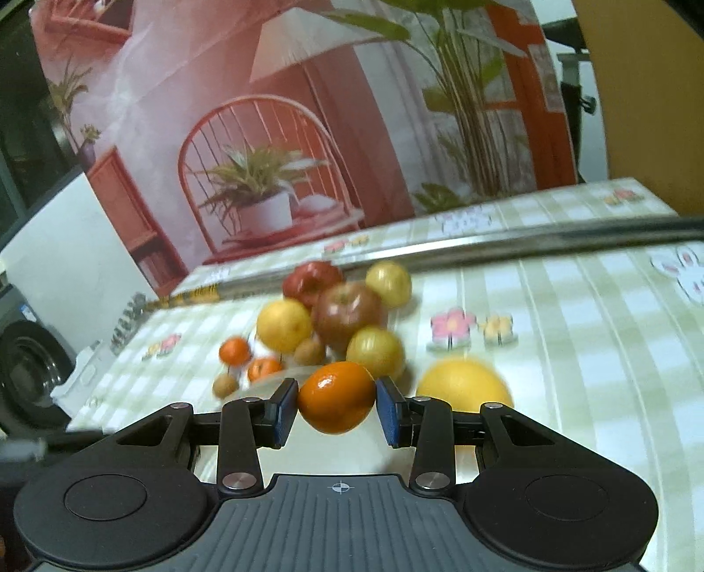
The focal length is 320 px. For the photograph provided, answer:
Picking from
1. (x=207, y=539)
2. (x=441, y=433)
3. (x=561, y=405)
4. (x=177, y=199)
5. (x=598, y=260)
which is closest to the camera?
(x=207, y=539)

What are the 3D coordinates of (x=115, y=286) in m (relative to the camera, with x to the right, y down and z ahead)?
(-0.960, -0.089, 1.195)

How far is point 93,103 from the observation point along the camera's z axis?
1.970 feet

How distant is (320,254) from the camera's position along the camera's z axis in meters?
0.524

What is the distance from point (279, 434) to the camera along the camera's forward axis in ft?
0.304

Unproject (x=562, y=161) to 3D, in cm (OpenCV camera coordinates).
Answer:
(48.9, -31.4, 53.6)

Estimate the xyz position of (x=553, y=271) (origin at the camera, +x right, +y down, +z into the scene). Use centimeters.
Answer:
(21.9, -3.6, 27.7)

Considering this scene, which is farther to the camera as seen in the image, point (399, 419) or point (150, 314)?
point (150, 314)

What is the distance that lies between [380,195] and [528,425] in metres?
0.684

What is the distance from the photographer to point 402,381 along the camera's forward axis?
257 millimetres

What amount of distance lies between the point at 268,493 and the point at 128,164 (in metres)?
0.973

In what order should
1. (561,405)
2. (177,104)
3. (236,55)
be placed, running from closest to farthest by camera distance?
(561,405) < (236,55) < (177,104)

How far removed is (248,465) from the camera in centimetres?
6.2

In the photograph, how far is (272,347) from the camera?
0.321 meters

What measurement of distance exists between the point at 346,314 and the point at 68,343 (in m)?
1.640

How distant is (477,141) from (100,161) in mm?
1001

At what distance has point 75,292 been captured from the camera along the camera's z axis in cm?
115.6

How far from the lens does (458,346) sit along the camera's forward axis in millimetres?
261

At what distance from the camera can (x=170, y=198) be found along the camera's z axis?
0.774 metres

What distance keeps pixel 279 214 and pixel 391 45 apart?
47.0 cm

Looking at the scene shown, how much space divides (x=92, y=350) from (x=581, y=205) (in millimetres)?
1636

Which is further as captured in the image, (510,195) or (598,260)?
(510,195)

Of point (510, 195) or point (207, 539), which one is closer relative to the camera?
point (207, 539)
